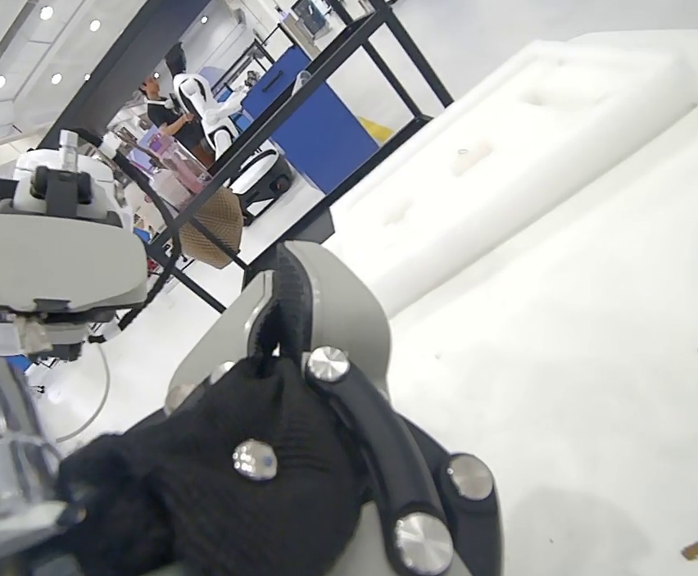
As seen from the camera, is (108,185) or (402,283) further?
(402,283)

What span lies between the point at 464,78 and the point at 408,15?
9.698 feet

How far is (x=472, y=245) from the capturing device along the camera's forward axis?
1.139 feet

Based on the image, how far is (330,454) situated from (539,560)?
182 millimetres

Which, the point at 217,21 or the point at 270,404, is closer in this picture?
the point at 270,404

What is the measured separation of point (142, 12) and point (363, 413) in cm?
95.9

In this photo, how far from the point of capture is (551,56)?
410mm

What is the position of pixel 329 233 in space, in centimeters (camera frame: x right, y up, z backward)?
(-7.2, 16.4, -120.3)

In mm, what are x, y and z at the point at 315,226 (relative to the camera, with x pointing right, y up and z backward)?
(-125, 204, -1311)

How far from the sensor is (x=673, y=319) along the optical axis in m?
0.23

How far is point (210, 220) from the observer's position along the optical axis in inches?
55.62

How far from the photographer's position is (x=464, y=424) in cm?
26.5

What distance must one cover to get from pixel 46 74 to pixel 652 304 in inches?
277.33

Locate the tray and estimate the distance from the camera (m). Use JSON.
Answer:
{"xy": [518, 157], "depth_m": 0.342}

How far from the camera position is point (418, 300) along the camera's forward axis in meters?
0.37

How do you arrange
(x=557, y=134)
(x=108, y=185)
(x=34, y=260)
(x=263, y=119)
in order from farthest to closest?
(x=263, y=119) → (x=557, y=134) → (x=108, y=185) → (x=34, y=260)

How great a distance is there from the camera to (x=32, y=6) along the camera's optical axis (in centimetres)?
424.8

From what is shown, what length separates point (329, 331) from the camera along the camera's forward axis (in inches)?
3.80
